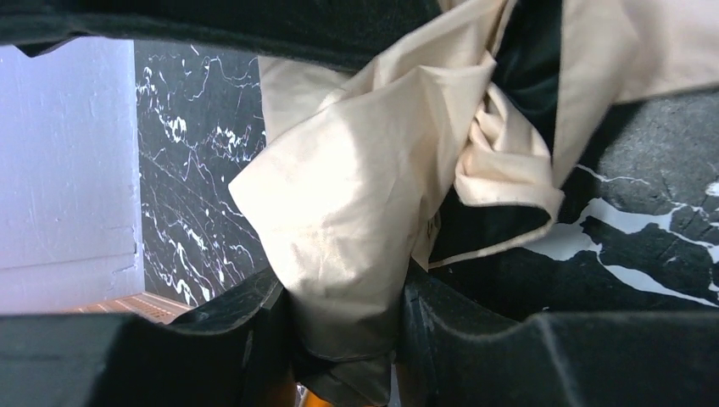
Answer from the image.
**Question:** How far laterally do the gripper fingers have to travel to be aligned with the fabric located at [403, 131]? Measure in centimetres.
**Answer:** 1.4 centimetres to the right

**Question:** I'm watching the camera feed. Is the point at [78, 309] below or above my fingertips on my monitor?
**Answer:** below

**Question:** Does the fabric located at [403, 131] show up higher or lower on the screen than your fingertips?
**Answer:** higher

